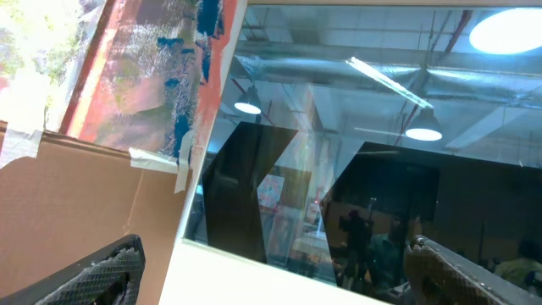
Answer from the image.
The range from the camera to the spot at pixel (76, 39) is 501 mm.
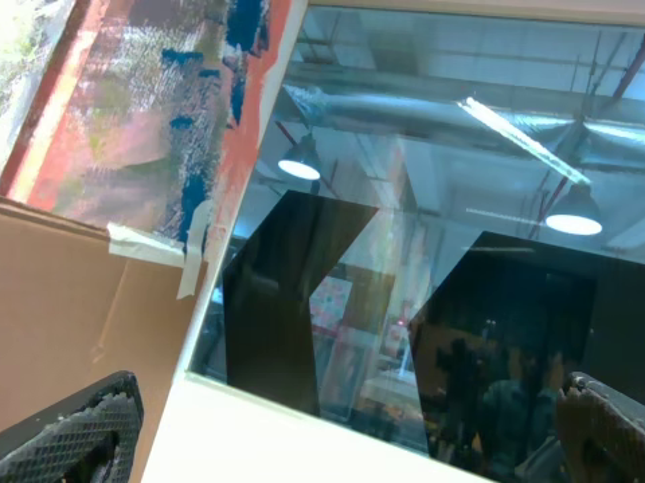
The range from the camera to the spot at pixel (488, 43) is 835 mm.
